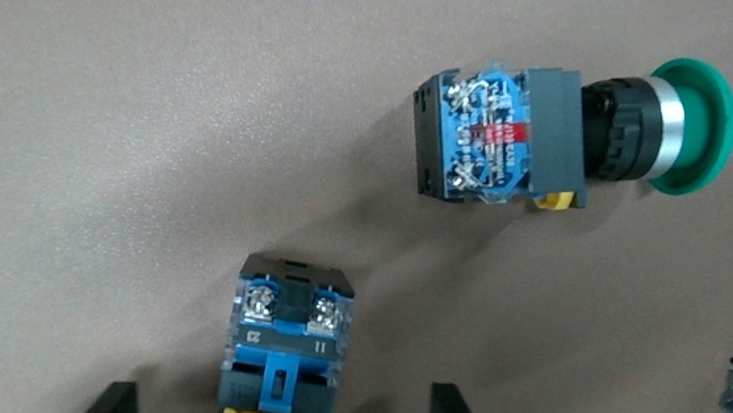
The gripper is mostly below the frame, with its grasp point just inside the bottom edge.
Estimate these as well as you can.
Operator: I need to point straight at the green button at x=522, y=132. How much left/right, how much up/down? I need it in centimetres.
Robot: 6.4 right, 8.3 up
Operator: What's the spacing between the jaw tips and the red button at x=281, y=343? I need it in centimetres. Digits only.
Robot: 4.8
